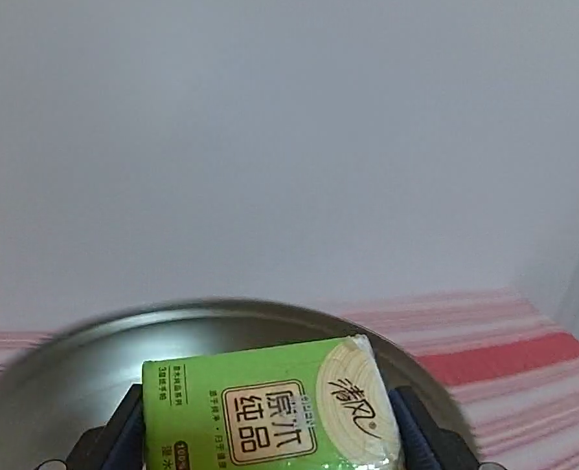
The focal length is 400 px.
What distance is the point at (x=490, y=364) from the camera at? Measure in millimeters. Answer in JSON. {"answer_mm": 328}
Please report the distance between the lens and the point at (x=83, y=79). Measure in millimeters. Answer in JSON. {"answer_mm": 292}
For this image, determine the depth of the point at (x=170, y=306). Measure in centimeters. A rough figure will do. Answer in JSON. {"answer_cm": 27}
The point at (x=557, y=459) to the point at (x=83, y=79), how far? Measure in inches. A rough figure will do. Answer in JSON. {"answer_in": 19}
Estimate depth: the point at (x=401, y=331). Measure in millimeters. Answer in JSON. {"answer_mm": 383}
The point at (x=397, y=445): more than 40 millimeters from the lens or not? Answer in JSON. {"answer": true}
